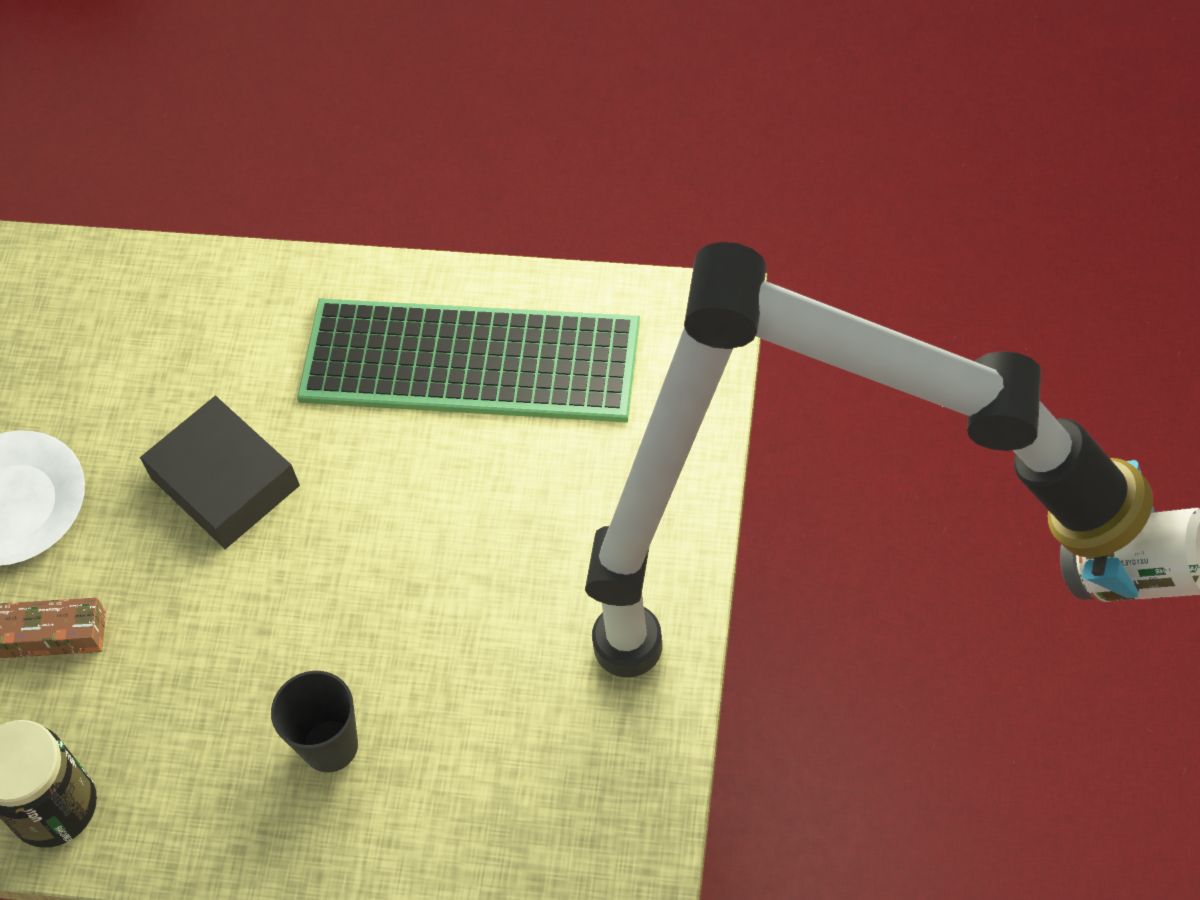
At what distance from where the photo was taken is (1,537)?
82.07 inches

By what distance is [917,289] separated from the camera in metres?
3.132

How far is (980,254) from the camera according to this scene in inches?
124.30

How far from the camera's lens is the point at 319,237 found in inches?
128.38

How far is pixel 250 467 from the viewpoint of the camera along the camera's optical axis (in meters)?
2.058

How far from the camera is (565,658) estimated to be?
1977 millimetres

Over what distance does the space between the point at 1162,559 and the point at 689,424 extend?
1.318ft

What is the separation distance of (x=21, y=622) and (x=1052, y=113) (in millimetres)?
1991

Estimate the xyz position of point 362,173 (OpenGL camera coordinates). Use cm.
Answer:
(-39.7, 46.2, -332.2)

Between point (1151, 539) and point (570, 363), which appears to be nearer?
point (1151, 539)

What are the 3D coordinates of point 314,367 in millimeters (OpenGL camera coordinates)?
(-309, 89, -2150)

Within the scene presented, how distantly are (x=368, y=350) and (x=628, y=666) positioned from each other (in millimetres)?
478

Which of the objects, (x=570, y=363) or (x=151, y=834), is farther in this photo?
(x=570, y=363)

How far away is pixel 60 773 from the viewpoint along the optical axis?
1.836m

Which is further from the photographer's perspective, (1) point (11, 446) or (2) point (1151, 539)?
(1) point (11, 446)

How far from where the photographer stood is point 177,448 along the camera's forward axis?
2075 millimetres

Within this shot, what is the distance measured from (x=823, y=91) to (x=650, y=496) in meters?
1.838
